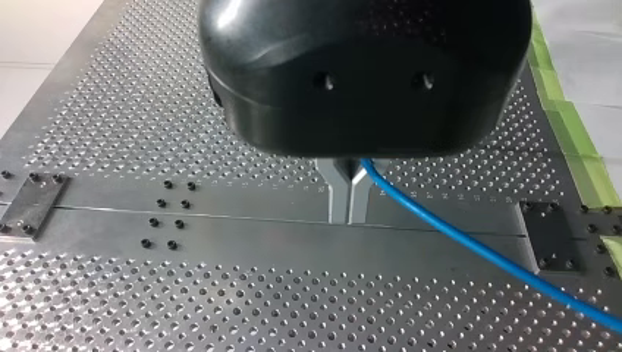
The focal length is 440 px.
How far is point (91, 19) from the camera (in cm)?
83.2
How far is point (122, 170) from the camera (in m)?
0.59
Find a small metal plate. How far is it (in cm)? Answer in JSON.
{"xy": [24, 216], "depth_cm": 53.3}
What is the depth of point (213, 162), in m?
0.60
